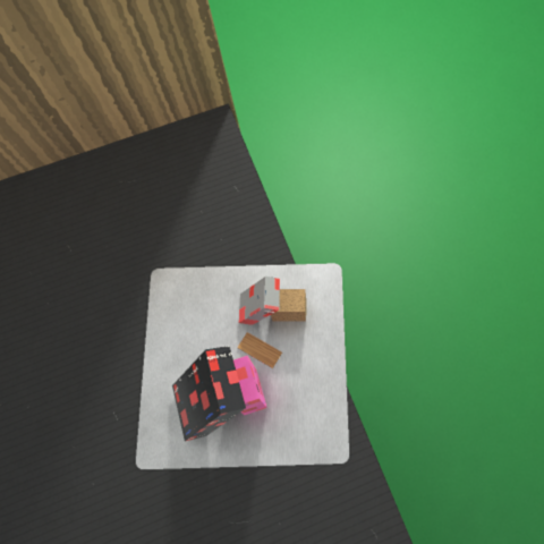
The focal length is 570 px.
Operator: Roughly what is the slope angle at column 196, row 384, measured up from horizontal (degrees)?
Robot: 60
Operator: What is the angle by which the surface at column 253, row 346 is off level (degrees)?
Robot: 0
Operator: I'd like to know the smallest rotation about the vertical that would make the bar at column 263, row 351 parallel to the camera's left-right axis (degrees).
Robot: 32
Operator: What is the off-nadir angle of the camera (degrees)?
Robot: 21
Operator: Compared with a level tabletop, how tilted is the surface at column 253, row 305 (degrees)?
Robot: 60
